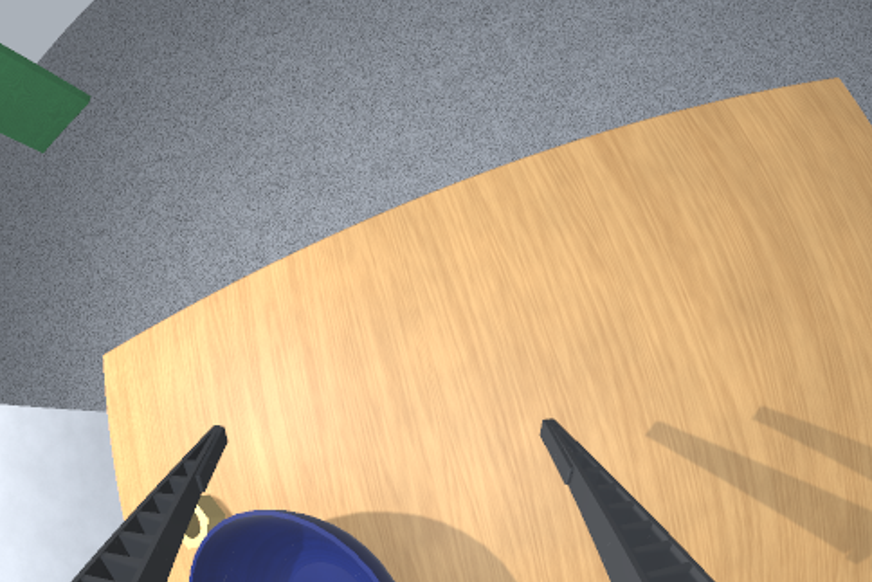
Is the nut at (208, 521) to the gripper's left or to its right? left
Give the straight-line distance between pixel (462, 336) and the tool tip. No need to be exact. 136 millimeters
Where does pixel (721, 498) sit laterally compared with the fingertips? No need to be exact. 194 millimeters right
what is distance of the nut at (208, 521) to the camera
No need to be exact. 298 millimeters
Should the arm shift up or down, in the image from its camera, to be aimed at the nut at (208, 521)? down
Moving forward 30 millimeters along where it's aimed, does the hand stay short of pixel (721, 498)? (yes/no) no
